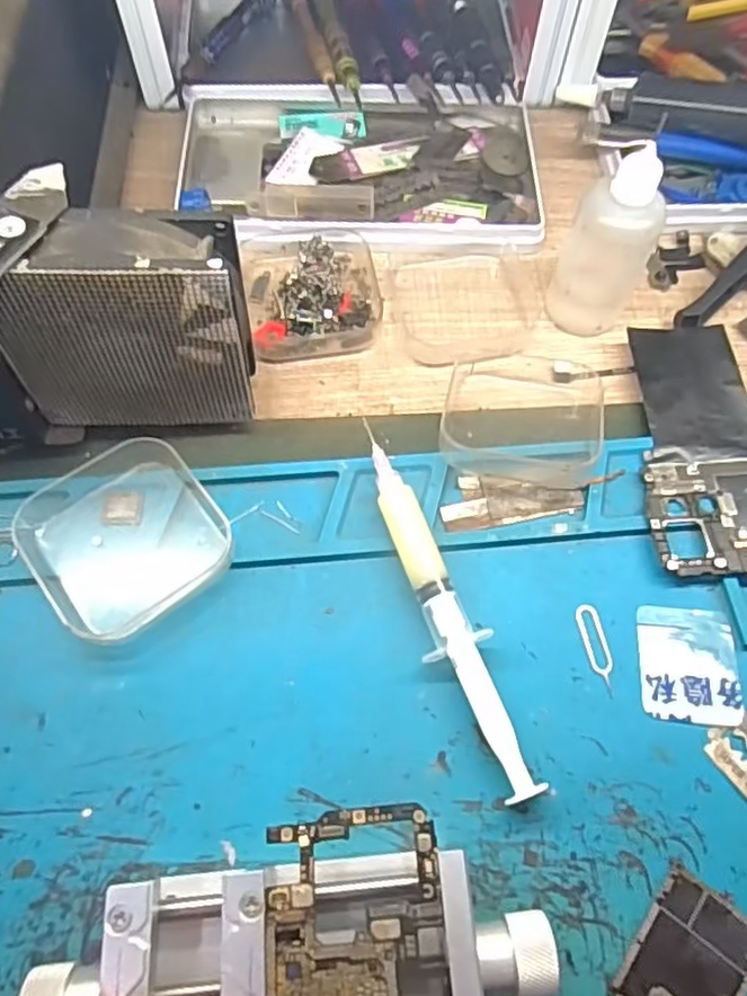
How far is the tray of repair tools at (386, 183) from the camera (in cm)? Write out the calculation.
Endpoints: (179, 162), (539, 174)
Physical size ≈ 18.0 cm
Apparent size = √((539 - 179)² + (174 - 162)²) = 360 px
Focal length ≈ 680 px
Depth = focal length · physical size / apparent size = 680 · 18.0 / 360 = 34.0 cm
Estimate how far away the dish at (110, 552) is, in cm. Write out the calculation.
Endpoints: (41, 592), (202, 484)
Physical size ≈ 7.1 cm
Apparent size = √((202 - 41)² + (592 - 484)²) = 194 px
Depth = focal length · physical size / apparent size = 680 · 7.1 / 194 = 24.9 cm
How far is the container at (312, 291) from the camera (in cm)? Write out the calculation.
Endpoints: (246, 298), (381, 298)
Physical size ≈ 6.1 cm
Apparent size = 381 - 246 = 135 px
Depth = focal length · physical size / apparent size = 680 · 6.1 / 135 = 30.7 cm
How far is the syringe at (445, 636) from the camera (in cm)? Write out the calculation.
Endpoints: (363, 422), (521, 804)
Physical size ≈ 14.6 cm
Apparent size = √((521 - 363)² + (804 - 422)²) = 413 px
Depth = focal length · physical size / apparent size = 680 · 14.6 / 413 = 24.0 cm
